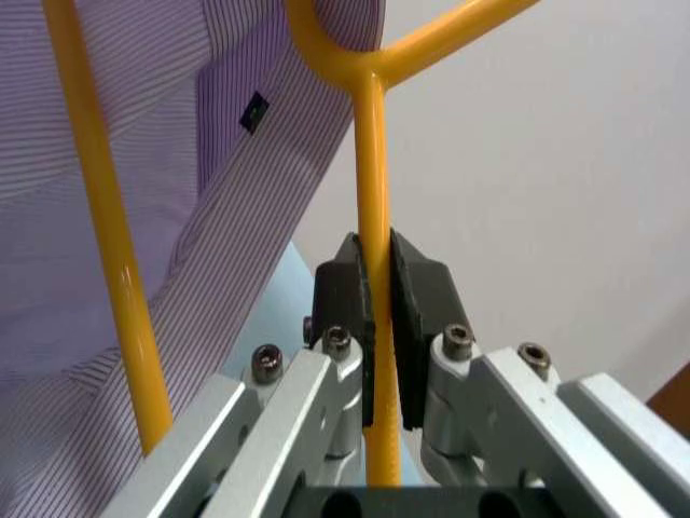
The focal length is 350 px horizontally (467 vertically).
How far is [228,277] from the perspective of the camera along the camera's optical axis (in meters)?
0.147

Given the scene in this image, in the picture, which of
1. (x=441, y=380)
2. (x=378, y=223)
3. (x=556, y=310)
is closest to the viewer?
(x=441, y=380)

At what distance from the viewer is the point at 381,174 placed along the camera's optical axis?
124 mm

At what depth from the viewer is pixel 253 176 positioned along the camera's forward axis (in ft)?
0.486

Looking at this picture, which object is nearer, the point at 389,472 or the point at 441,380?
the point at 441,380

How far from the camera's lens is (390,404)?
0.125m

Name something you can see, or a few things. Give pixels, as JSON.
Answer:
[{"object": "orange rod", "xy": [370, 271]}]

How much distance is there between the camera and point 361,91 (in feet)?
0.413

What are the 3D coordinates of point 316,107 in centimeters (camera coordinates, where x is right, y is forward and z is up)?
(-1.0, 14.5, 4.8)

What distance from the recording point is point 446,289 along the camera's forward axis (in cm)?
10.5

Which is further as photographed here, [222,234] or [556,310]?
[556,310]

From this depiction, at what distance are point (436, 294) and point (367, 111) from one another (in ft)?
0.181

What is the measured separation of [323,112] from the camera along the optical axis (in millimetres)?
145

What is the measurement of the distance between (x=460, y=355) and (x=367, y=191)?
0.181ft

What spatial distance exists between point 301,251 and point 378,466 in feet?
1.513

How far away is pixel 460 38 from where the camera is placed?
12.6 cm

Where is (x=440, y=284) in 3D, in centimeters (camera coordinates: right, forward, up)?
(3.0, 10.7, -0.5)
